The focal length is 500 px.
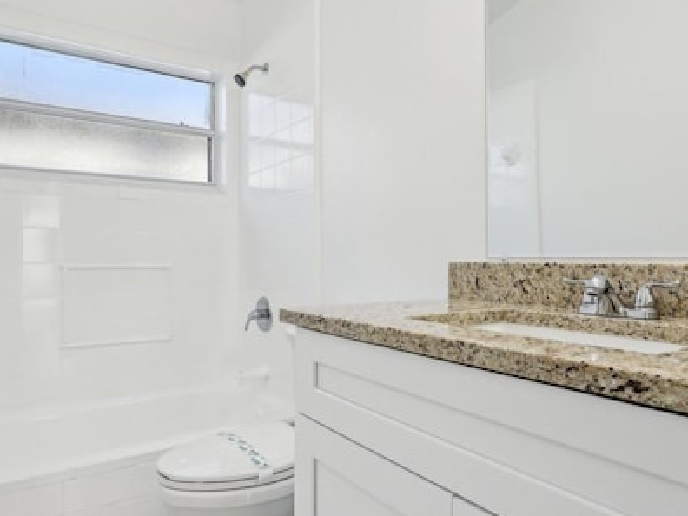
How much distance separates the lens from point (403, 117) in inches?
61.6

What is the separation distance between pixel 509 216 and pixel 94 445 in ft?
6.78

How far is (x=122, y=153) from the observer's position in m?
2.51

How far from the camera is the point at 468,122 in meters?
1.36

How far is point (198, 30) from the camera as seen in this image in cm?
260

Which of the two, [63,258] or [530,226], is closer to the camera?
[530,226]

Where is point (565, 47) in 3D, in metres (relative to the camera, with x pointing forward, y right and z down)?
(1.17, 0.52, -0.49)

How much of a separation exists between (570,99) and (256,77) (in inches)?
67.2

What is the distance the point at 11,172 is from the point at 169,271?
80 centimetres

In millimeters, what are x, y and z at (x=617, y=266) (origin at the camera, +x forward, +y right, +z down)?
(1007, 553, 18)

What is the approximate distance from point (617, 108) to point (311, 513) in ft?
3.47

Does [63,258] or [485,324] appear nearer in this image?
[485,324]

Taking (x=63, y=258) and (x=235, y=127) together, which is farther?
(x=235, y=127)

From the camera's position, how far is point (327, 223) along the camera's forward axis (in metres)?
1.92

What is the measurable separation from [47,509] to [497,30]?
199 cm

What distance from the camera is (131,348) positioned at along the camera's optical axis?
7.94 ft

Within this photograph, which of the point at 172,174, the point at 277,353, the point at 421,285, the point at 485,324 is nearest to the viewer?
the point at 485,324

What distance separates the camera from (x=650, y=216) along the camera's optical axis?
101cm

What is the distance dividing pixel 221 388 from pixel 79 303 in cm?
81

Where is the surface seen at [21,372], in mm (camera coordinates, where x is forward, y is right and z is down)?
(2173, -1417, 505)

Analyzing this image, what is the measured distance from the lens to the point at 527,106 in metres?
1.24

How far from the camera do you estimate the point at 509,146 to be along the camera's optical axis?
1268 mm

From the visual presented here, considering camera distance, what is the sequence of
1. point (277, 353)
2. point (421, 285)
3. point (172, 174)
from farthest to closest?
point (172, 174) > point (277, 353) > point (421, 285)
